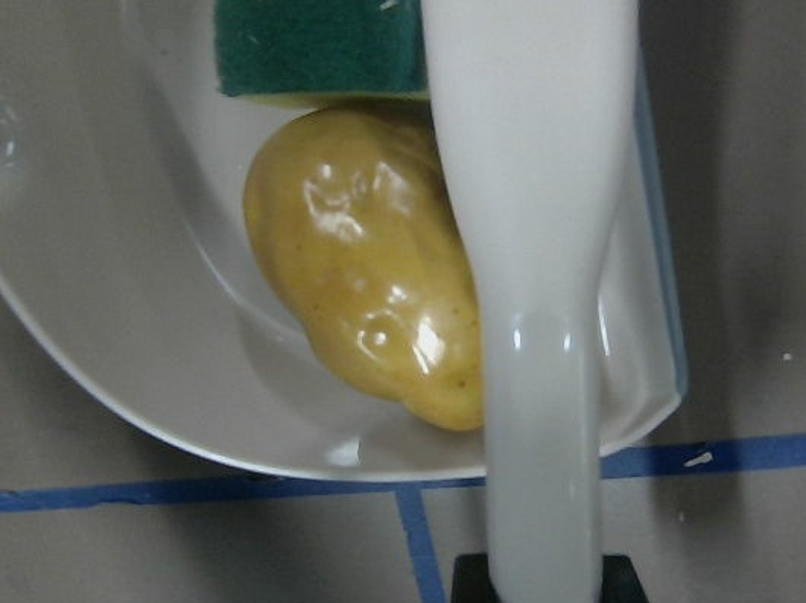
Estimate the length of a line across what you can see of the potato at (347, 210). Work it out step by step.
Physical span: about 7.4 cm
Edges: (320, 109), (398, 400)
Span in pixels = sqrt((398 - 320)^2 + (400 - 109)^2) = 301 px
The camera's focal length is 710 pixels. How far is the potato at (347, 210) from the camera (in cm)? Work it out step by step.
Distance from the camera = focal length * physical span / span in pixels = 710 * 7.4 / 301 = 17.5 cm
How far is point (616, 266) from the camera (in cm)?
19.5
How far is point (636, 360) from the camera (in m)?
0.201
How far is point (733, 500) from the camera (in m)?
0.209
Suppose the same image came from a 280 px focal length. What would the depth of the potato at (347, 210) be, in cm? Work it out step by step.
Distance from the camera = focal length * physical span / span in pixels = 280 * 7.4 / 301 = 6.9 cm
